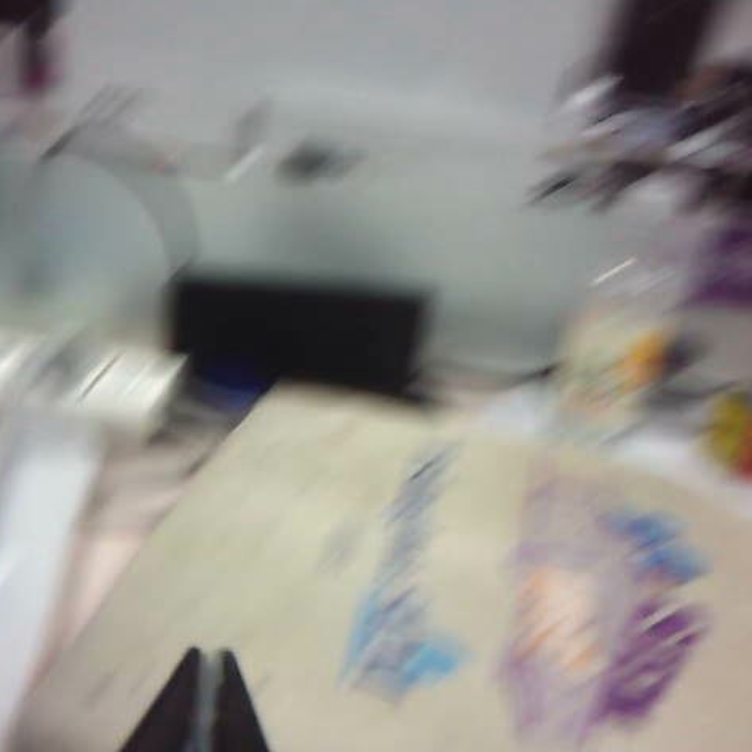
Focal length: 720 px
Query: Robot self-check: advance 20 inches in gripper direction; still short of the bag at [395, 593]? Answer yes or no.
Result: no
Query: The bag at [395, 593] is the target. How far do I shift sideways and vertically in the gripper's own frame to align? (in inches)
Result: 2.5 to the right / 7.3 down
